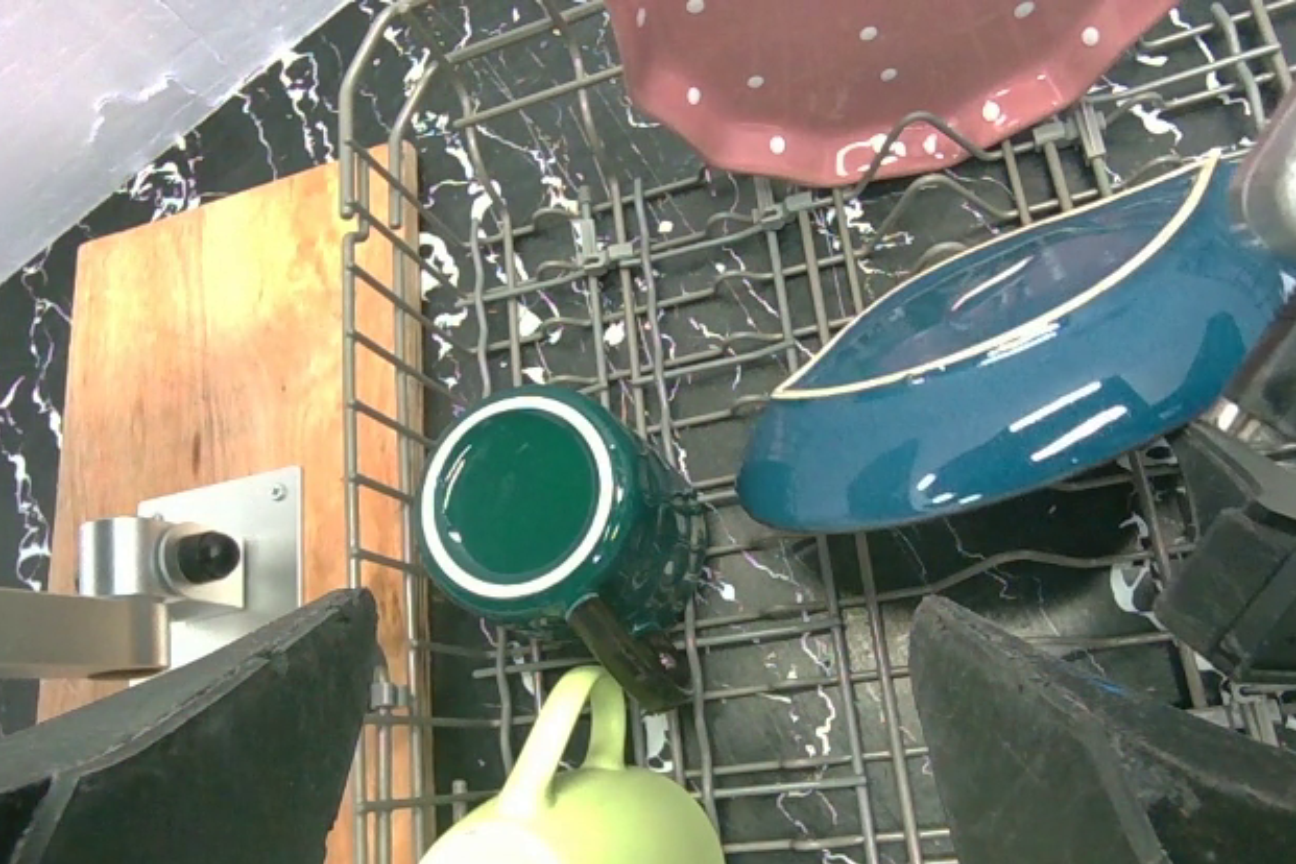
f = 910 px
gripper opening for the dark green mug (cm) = 7.3
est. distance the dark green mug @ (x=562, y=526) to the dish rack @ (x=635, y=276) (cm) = 17.1
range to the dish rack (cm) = 41.6
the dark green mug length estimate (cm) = 11.0
